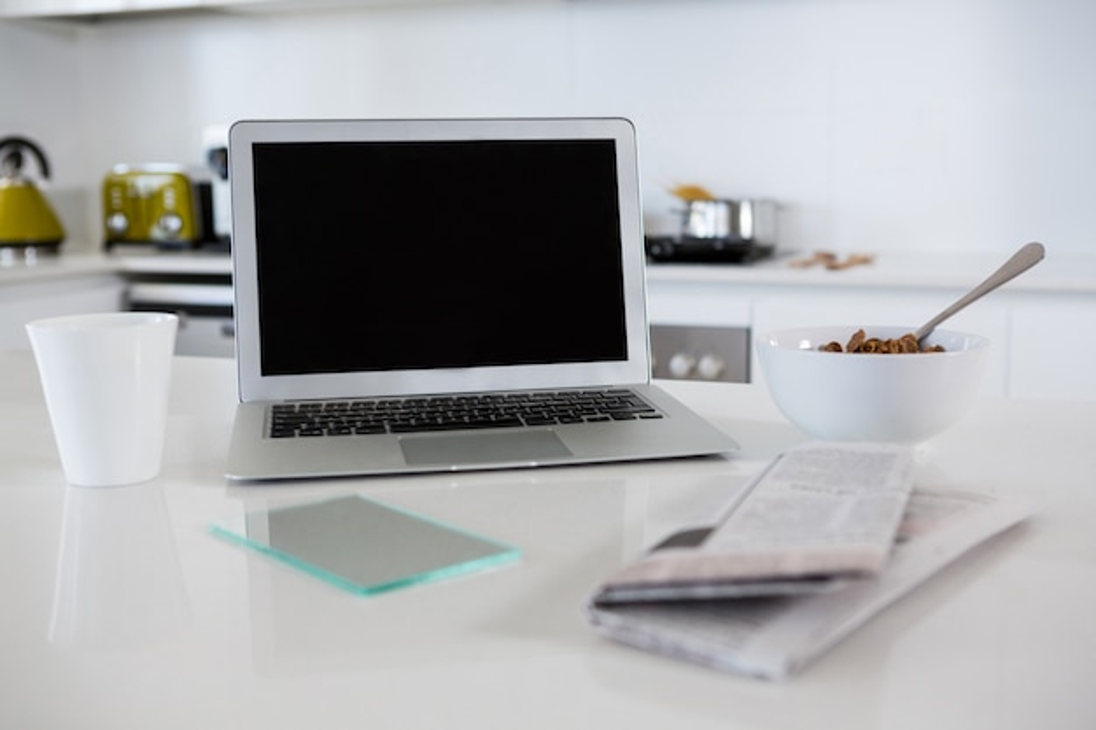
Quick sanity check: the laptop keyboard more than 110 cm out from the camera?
Yes
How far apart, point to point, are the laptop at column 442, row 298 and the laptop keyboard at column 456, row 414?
The distance is about 12 cm.
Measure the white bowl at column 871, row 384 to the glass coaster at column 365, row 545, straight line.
That's roughly 37 cm.
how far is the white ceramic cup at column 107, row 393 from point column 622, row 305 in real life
Somewhere around 43 cm.
